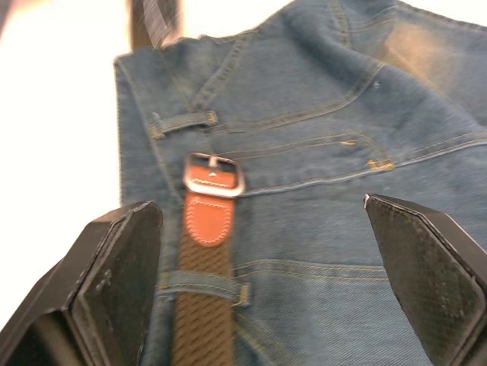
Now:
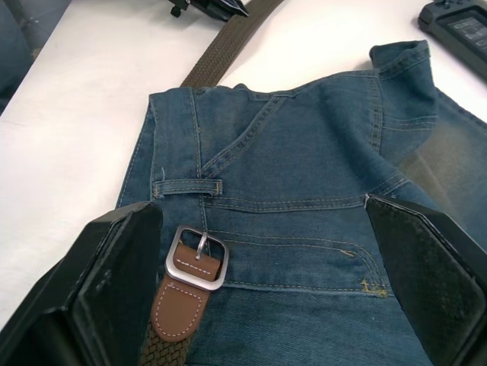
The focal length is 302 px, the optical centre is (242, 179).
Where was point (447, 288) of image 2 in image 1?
on the gripper
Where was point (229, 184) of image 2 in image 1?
[221, 113]
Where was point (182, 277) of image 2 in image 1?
[203, 191]
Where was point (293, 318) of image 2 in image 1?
[316, 206]
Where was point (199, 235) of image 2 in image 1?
[208, 157]
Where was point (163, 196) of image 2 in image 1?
[163, 134]
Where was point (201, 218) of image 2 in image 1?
[204, 146]
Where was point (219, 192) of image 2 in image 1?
[214, 120]
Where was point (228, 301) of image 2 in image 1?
[253, 207]
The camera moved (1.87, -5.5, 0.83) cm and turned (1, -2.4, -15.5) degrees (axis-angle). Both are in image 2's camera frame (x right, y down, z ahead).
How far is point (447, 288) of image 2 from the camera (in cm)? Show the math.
In image 1: it moves with the camera, so can't triangulate
Depth ≈ 6.3 cm
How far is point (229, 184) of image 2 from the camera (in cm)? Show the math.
In image 1: (221, 113)
Lens distortion: small
With the camera's turn undone = (221, 113) rotated by (-1, 2.4, 15.5) degrees = (251, 117)
Parallax in y = 117 - 184 = -67 px
Pixels from centre = 117 - 179 = -62 px
Depth = (focal length × move down - pixels from centre × move ahead) / parallax = (302 × (-5.5) - (-62) × 0.83) / (-67) = (-1661 - (-51.46)) / (-67) = -1609.54 / (-67) = 24.0 cm
